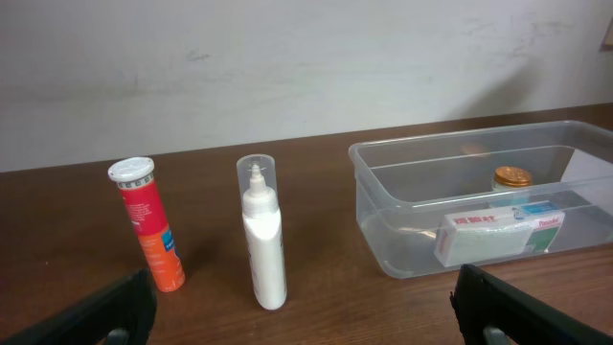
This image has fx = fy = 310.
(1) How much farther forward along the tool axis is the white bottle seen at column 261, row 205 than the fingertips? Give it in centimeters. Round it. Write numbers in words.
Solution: thirteen centimetres
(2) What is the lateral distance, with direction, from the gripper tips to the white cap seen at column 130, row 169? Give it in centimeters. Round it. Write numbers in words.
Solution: fourteen centimetres to the left
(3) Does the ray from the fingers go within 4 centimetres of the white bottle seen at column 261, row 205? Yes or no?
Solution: no
